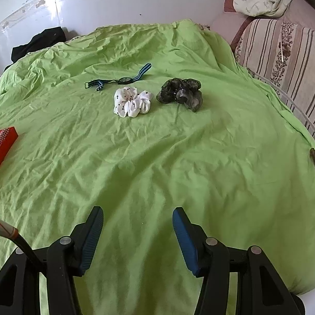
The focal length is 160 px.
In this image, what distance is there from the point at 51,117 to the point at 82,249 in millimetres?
371

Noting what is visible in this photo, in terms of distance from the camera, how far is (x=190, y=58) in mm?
433

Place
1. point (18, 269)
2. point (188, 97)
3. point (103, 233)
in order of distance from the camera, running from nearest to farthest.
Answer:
point (18, 269)
point (103, 233)
point (188, 97)

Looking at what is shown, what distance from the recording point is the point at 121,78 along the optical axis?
0.46 metres

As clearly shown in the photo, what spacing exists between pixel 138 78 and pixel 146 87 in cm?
7.8

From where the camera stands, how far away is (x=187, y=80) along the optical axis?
1.033ft

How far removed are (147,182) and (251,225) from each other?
5.48 inches

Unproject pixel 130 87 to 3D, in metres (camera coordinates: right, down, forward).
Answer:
(-0.057, -0.159, 0.333)

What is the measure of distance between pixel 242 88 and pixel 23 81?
0.82 m

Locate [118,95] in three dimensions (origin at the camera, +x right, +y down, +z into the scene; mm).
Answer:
(-79, -134, 313)

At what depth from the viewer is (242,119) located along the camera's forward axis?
0.968 feet

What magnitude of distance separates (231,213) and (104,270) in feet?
0.49

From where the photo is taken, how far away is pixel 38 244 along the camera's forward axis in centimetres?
12.4

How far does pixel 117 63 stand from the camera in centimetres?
47.8

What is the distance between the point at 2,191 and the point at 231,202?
1.154 feet

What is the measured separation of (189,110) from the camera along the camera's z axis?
0.31 m

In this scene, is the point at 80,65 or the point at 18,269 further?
the point at 80,65

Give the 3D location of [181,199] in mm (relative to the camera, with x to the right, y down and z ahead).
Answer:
(28, 48, 178)

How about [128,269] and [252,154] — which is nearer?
[128,269]

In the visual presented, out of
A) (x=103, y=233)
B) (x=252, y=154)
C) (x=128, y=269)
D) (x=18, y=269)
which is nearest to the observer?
(x=18, y=269)

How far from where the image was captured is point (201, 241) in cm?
7.7

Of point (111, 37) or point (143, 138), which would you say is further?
point (111, 37)

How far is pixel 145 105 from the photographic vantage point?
305 millimetres
